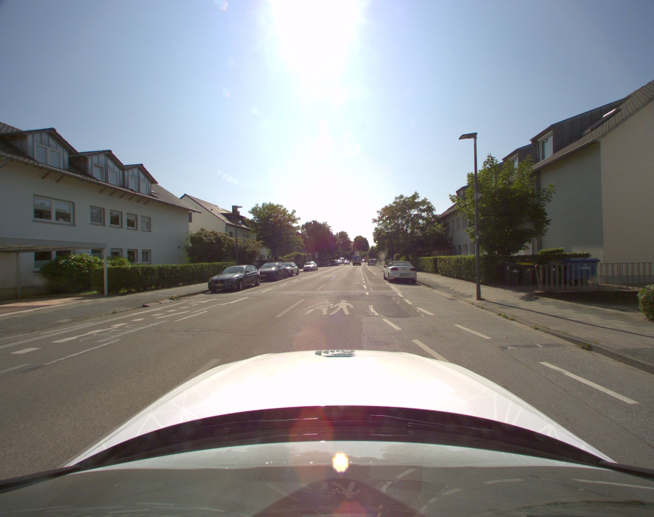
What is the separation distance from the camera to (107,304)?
9.72 meters

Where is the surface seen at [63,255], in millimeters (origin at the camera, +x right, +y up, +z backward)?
(-14774, 80, -13512)

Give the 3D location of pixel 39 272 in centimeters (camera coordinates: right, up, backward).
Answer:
(-1619, -84, -1359)

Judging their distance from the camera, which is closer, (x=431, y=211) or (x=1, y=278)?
(x=1, y=278)

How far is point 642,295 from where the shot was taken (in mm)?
5280

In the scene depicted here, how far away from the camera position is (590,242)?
12.0m

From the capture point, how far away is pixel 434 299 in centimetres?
885

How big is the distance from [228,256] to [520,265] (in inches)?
939

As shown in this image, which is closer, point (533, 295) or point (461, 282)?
point (533, 295)

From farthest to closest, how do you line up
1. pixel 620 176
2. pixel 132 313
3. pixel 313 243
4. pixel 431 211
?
pixel 313 243, pixel 431 211, pixel 620 176, pixel 132 313

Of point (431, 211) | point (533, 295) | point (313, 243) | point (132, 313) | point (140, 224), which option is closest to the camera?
point (132, 313)

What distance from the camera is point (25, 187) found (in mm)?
13072

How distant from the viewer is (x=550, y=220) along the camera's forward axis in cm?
1445

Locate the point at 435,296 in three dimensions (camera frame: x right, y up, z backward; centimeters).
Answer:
(417, -155, -981)

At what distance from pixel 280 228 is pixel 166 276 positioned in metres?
21.7

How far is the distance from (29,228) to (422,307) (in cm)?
2009

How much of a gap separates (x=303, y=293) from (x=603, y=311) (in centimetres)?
933

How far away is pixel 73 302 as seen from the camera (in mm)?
9957

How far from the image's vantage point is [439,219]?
33.4m

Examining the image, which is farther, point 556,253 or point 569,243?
point 569,243

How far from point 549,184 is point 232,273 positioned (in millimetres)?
19287

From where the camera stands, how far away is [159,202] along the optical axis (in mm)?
20891

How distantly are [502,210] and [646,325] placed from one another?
28.6 ft
